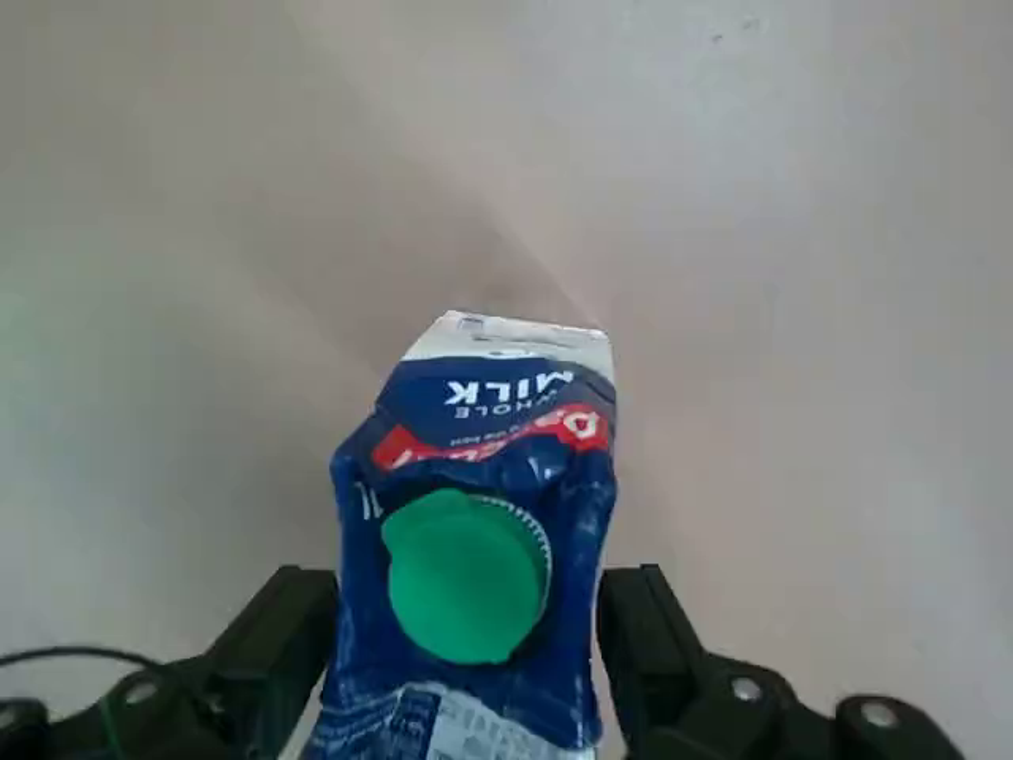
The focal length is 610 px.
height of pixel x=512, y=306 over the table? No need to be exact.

approximately 0 centimetres

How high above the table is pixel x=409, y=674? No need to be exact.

approximately 19 centimetres

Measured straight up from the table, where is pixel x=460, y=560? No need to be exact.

approximately 19 centimetres

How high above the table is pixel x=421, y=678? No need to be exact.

approximately 19 centimetres

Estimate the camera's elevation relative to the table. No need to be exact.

approximately 29 centimetres

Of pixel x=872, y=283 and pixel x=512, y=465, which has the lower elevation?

pixel x=872, y=283

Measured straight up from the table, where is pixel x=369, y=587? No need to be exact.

approximately 19 centimetres

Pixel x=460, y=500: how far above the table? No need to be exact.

approximately 18 centimetres

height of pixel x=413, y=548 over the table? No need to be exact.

approximately 19 centimetres

